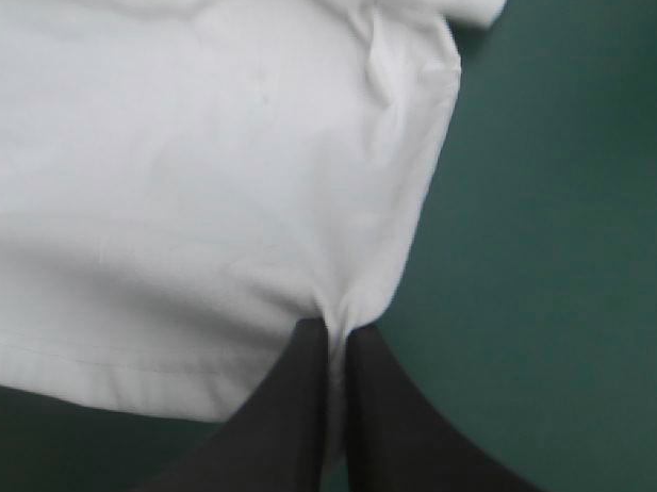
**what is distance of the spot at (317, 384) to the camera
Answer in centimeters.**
9.5 cm

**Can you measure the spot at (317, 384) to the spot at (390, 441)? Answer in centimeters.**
2.3 cm

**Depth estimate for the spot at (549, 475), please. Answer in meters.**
0.355 m

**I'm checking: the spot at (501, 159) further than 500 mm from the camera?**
No

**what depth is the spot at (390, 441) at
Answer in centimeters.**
7.4 cm

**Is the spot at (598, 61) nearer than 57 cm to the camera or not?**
Yes

